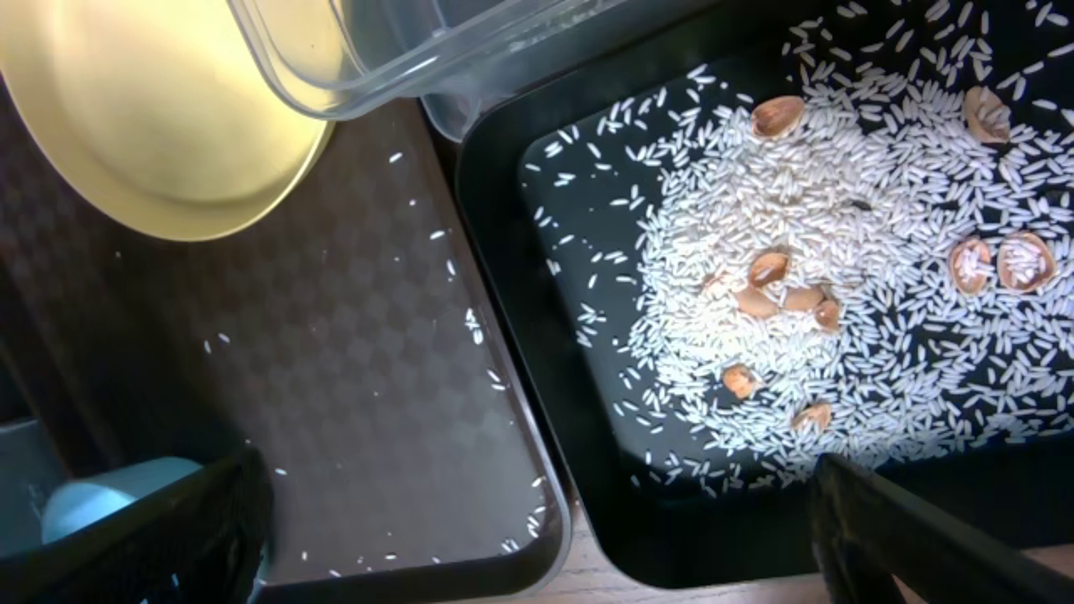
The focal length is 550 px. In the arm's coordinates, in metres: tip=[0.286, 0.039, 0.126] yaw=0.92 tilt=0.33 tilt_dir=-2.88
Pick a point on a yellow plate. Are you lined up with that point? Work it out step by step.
Yellow plate: pixel (165, 131)
Spot straight below the gripper: (619, 312)
Gap right in the picture ≈ -0.216 m
Gap up in the picture ≈ 0.073 m
Picture right, in the arm's axes = (cos(yaw), sin(yaw)) = (cos(0.92), sin(0.92)) = (0.606, 0.796)
Picture up, in the arm's axes = (-sin(yaw), cos(yaw)) = (-0.796, 0.606)
Move = gap right × picture right + gap up × picture up = -0.216 × (0.606, 0.796) + 0.073 × (-0.796, 0.606) = (-0.189, -0.128) m
New position = tip + move = (0.286, 0.039) + (-0.189, -0.128) = (0.097, -0.089) m
Distance to move = √((-0.189)² + (-0.128)²) = 0.228 m
Lined up (within 0.02 m)? 0.228 ≥ 0.02, so no
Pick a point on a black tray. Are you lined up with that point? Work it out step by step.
Black tray: pixel (683, 542)
Spot straight below the gripper: (619, 312)
Gap right in the picture ≈ 0.033 m
Gap up in the picture ≈ -0.091 m
Picture right, in the arm's axes = (cos(yaw), sin(yaw)) = (cos(0.92), sin(0.92)) = (0.606, 0.796)
Picture up, in the arm's axes = (-sin(yaw), cos(yaw)) = (-0.796, 0.606)
Move = gap right × picture right + gap up × picture up = 0.033 × (0.606, 0.796) + (-0.091) × (-0.796, 0.606) = (0.092, -0.029) m
New position = tip + move = (0.286, 0.039) + (0.092, -0.029) = (0.378, 0.010) m
Distance to move = √(0.092² + (-0.029)²) = 0.096 m
Lined up (within 0.02 m)? 0.096 ≥ 0.02, so no
